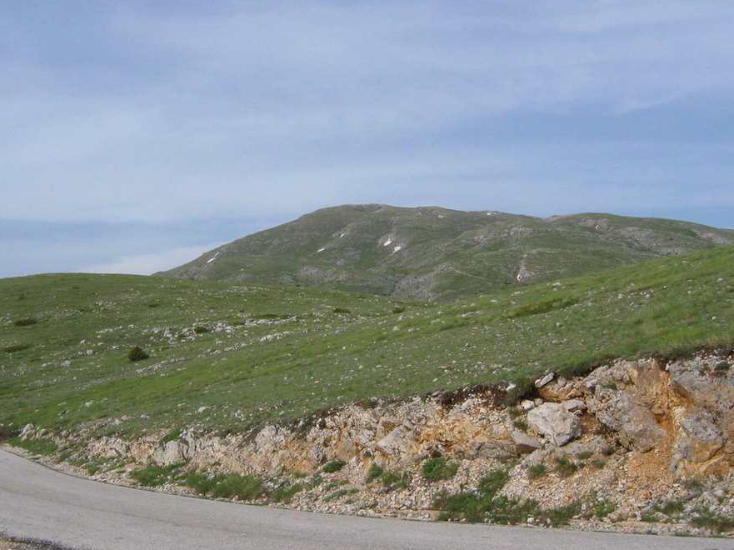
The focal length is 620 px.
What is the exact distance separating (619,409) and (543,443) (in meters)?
2.28

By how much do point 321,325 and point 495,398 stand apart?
40700mm

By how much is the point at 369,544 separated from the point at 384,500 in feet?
13.3

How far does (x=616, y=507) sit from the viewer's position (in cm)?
1492

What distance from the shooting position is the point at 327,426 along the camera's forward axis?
22.3 m

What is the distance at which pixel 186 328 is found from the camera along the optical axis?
64.3 m

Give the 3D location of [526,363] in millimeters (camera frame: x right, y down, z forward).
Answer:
(5625, 3149, 22147)

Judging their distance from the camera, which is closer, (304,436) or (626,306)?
(304,436)

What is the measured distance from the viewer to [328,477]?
20208mm

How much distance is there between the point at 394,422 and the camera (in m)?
20.9

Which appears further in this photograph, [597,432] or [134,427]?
[134,427]

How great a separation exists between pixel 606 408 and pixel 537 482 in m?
3.08

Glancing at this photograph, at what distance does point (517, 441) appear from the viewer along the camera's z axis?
59.1 feet

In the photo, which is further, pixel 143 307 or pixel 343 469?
pixel 143 307

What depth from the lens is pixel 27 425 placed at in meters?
37.1

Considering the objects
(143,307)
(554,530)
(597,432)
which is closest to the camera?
(554,530)

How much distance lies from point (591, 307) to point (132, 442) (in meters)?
22.5

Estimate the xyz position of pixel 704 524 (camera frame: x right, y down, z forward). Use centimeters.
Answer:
(722, 535, 1350)

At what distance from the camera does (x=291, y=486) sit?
20.2m

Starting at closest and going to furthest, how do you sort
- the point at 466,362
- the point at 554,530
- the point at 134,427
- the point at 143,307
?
the point at 554,530 → the point at 466,362 → the point at 134,427 → the point at 143,307

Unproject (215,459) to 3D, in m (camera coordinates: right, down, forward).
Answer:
(-5.81, 7.07, 23.55)

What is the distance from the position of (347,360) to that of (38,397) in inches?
1051

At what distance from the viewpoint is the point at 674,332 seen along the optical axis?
20.6m
